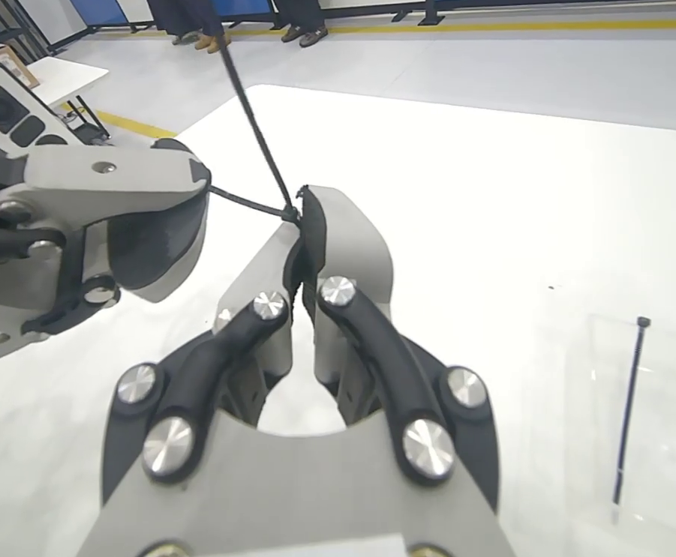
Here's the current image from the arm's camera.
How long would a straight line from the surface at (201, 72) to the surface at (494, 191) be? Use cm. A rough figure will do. 276 cm
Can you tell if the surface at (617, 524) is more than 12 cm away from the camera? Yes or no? yes
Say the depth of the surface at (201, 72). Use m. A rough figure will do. 2.30 m
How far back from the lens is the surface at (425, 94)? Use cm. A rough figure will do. 157 cm
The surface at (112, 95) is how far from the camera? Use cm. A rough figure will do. 241 cm
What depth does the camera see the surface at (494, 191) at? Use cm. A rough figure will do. 33 cm
